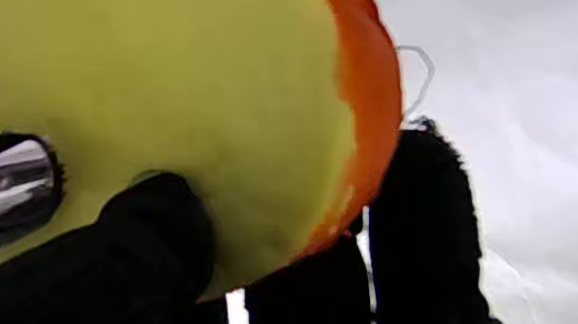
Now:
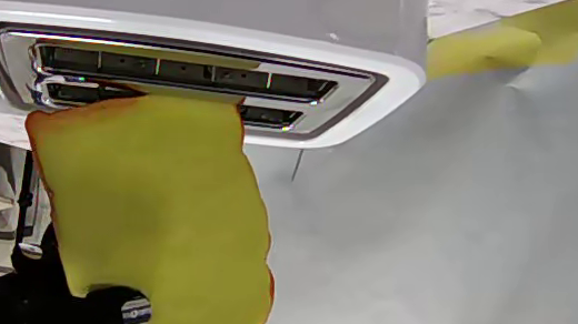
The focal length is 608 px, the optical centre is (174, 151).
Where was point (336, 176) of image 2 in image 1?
out of view
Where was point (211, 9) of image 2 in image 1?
out of view
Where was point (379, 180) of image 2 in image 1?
out of view
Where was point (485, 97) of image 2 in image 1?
out of view
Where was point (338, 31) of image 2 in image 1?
out of view
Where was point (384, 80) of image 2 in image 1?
out of view
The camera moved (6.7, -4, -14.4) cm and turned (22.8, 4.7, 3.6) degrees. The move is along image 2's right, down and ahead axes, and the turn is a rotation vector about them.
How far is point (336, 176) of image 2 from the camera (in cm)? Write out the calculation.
In image 1: out of view, so can't triangulate
Estimated depth ≈ 87.8 cm
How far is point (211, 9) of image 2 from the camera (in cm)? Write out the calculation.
In image 1: out of view, so can't triangulate
Estimated depth ≈ 22.7 cm
